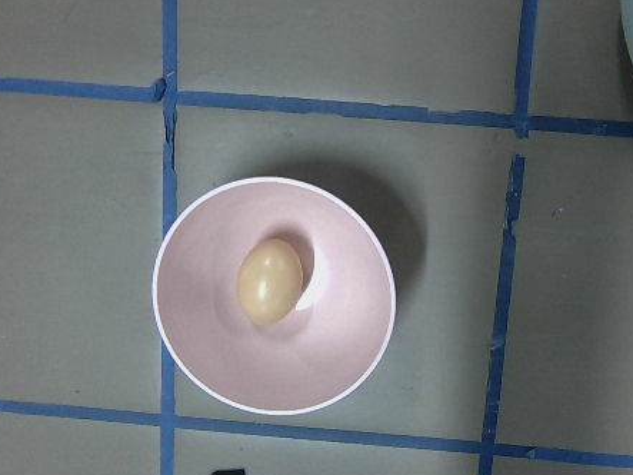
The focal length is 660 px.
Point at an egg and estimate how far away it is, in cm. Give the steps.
Location: (270, 279)
Opposite edges: (270, 239), (270, 322)
Span in pixels = 322 - 239 = 83 px
Actual span ≈ 5.5 cm
Depth = focal length × actual span / span in pixels = 660 × 5.5 / 83 = 43.7 cm
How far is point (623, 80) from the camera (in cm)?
43.8
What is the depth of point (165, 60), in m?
0.45
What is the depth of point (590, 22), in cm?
43.2
